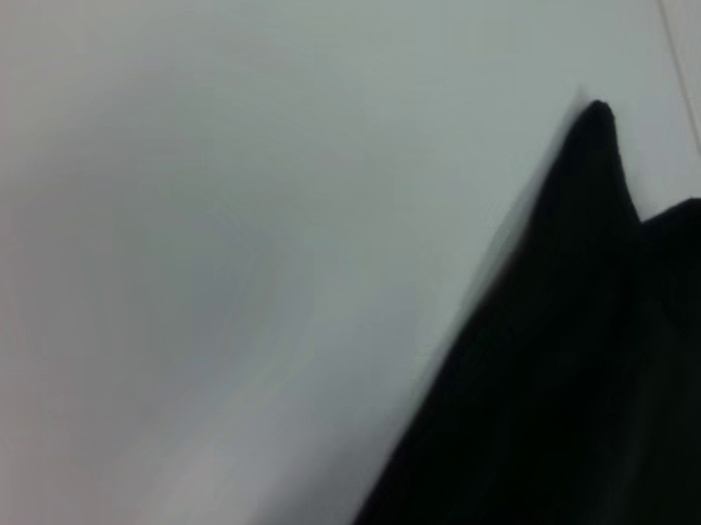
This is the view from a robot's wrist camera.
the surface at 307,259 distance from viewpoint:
7.5 inches
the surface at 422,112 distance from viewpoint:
8.8 inches
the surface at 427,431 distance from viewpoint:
8.7 inches
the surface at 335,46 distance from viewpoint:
7.8 inches
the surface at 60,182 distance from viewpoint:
5.7 inches
